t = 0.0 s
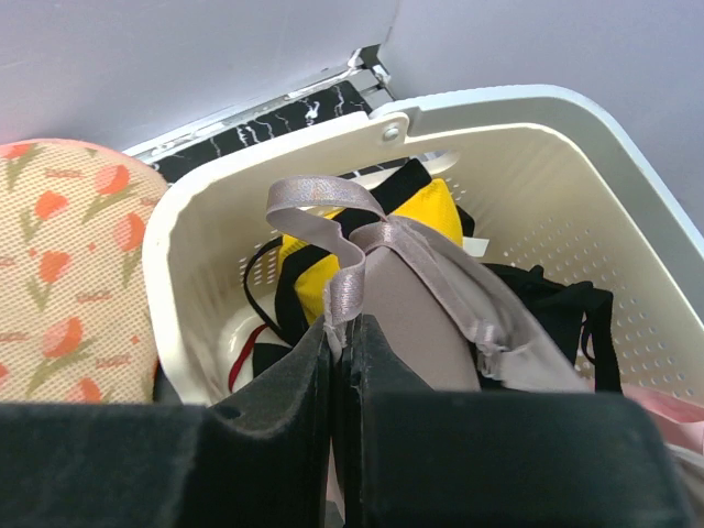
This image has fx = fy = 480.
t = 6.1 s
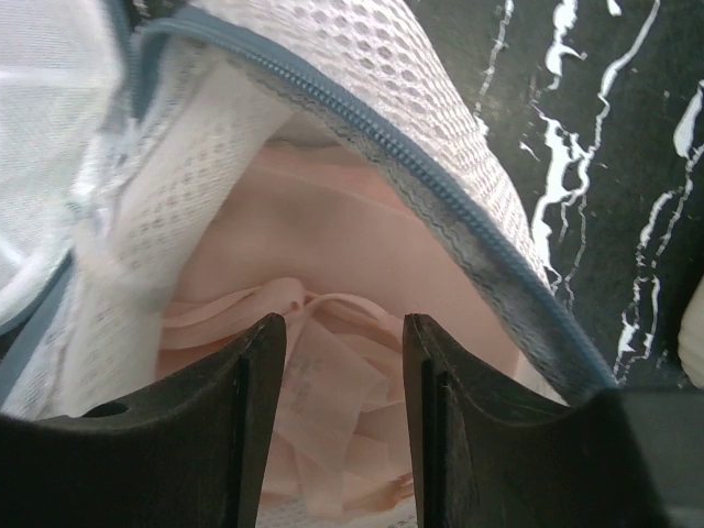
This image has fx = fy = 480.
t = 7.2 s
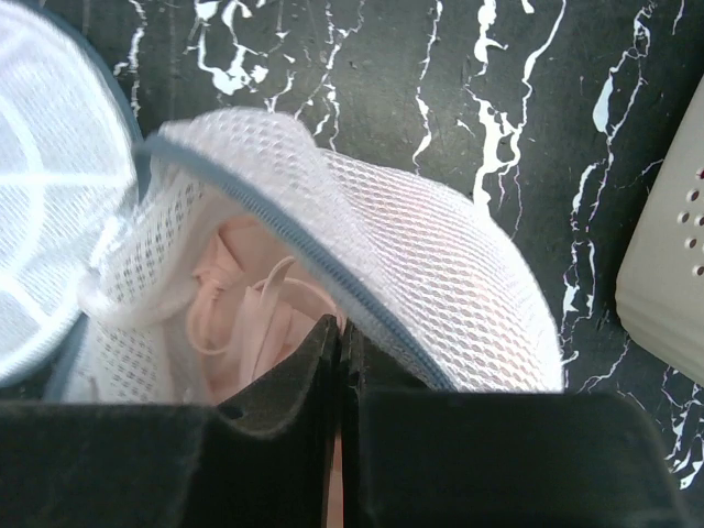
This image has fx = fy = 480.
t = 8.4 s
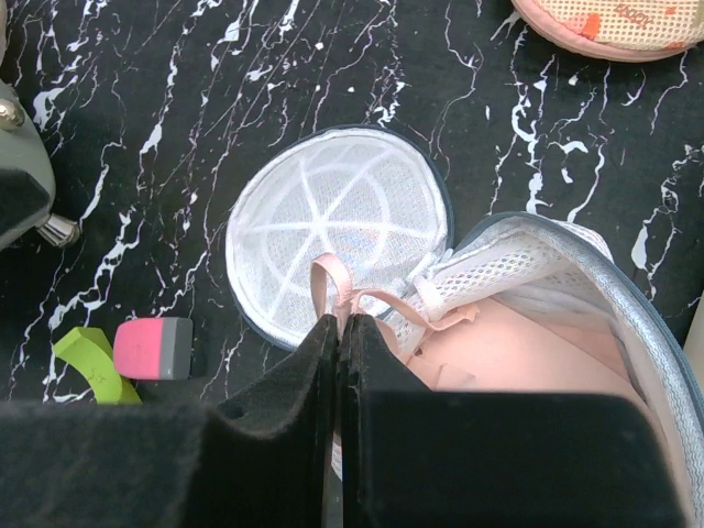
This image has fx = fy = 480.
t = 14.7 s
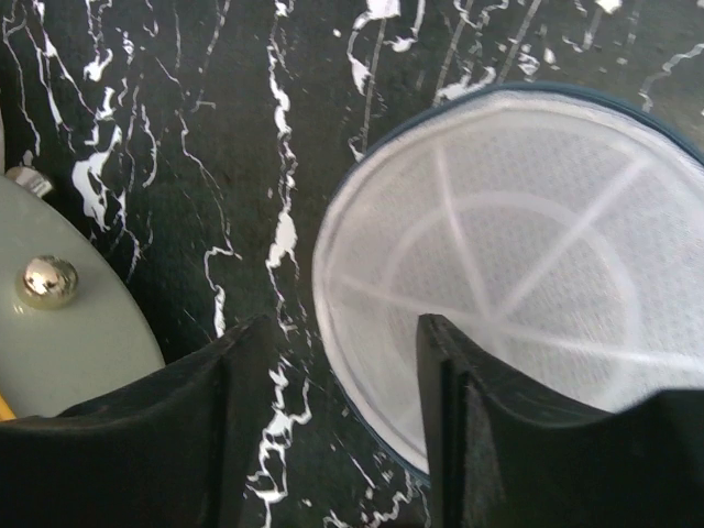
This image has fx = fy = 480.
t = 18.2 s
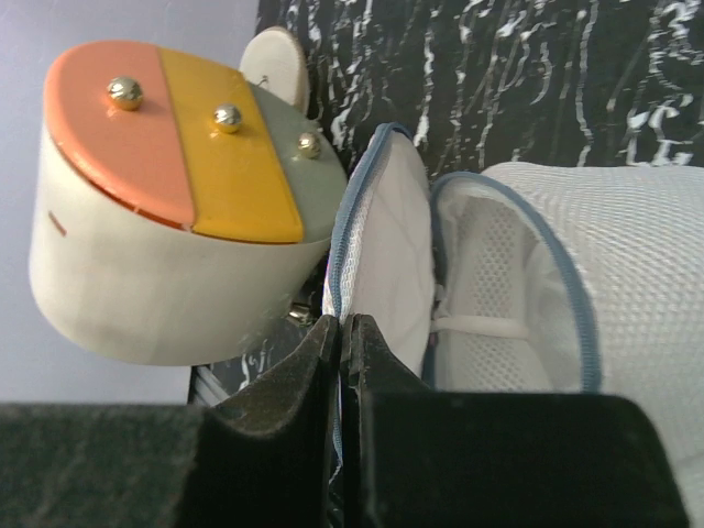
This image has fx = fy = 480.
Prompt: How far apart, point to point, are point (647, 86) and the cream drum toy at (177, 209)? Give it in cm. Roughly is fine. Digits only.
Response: 28

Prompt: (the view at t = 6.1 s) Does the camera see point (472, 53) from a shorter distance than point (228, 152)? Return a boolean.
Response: False

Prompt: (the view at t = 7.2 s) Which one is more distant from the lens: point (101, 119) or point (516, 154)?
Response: point (516, 154)

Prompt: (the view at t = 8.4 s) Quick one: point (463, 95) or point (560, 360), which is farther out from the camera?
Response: point (463, 95)

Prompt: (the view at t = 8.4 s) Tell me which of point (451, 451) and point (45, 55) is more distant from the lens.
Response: point (45, 55)

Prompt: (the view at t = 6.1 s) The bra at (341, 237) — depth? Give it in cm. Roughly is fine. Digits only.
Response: 18

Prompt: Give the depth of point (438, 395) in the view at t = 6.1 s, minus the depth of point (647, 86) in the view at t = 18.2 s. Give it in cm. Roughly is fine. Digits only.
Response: -16

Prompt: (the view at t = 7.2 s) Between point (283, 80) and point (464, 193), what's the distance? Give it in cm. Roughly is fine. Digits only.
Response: 10

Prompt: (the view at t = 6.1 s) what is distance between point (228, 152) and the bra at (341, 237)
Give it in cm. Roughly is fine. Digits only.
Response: 7

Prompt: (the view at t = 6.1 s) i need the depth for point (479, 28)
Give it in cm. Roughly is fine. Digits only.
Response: 18

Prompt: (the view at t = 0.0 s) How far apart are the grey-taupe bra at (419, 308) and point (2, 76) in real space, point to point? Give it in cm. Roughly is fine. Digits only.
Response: 31

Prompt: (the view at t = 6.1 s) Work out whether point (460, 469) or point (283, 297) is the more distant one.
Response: point (283, 297)

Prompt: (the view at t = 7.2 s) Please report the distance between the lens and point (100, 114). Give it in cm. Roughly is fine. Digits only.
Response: 19

